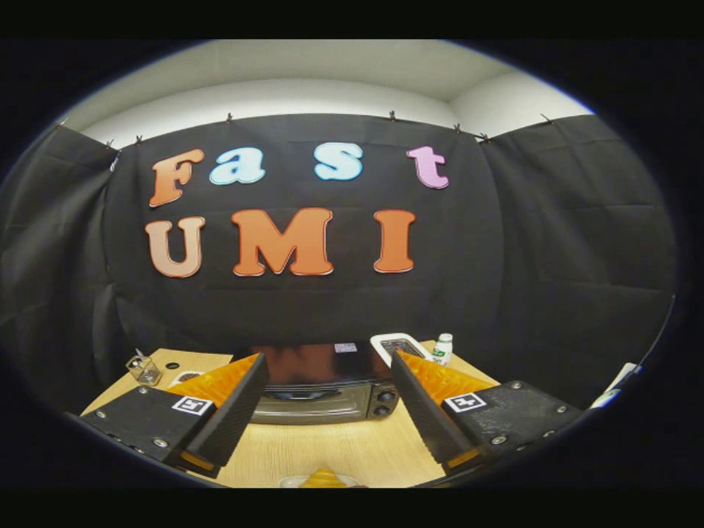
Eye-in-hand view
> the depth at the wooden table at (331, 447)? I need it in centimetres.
37.1 centimetres
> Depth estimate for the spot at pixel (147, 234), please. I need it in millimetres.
769 millimetres
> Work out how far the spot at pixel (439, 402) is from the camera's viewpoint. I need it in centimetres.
8.4 centimetres
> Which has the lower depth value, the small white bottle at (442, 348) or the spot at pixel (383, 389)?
The spot at pixel (383, 389)
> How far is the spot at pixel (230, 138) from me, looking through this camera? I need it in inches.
31.5 inches
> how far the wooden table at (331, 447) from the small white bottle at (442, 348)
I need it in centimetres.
46.2 centimetres
